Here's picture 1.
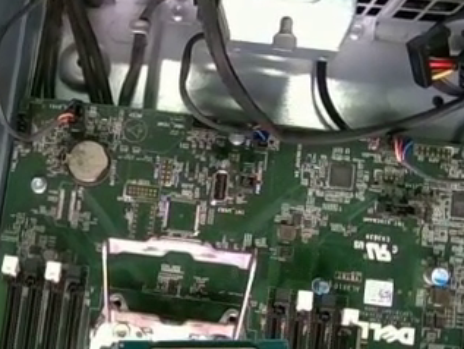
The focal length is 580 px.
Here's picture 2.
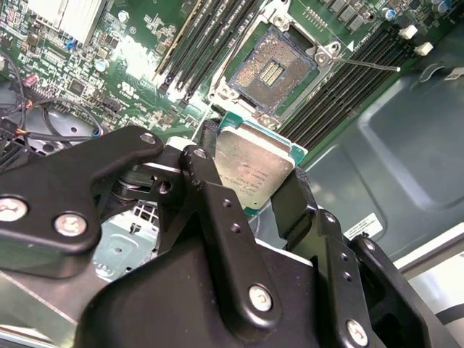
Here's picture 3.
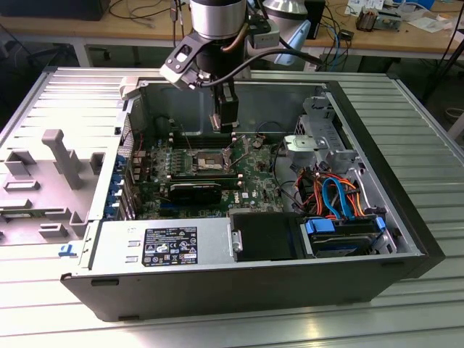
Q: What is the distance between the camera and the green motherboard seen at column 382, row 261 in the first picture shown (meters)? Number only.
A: 0.287
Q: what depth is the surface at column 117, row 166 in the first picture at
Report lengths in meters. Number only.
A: 0.282
